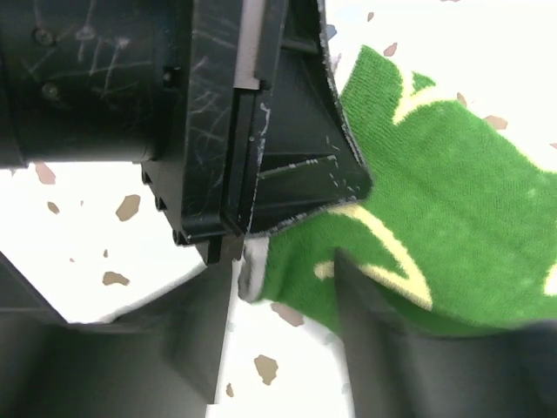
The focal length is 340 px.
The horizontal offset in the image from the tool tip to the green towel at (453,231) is 8.3 cm to the right.
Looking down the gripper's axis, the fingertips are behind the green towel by 1.7 cm.
